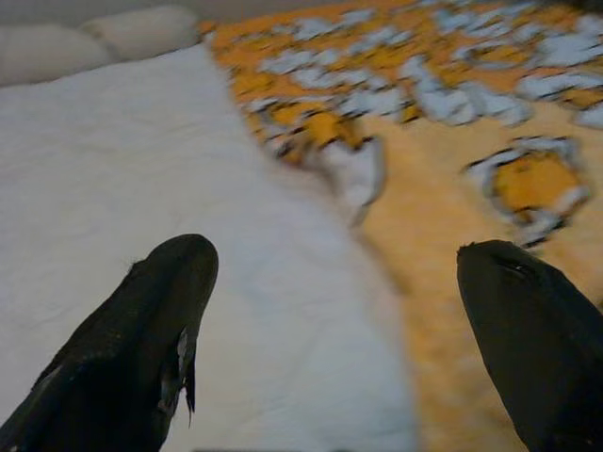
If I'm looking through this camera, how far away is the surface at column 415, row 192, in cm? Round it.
Roughly 38 cm.
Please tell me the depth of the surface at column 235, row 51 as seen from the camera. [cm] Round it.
Roughly 99 cm.
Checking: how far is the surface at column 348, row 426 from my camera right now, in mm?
Roughly 300 mm.
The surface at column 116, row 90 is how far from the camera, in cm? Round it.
Roughly 88 cm.
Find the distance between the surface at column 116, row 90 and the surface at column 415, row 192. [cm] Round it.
Roughly 79 cm.
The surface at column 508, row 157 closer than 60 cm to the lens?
Yes.
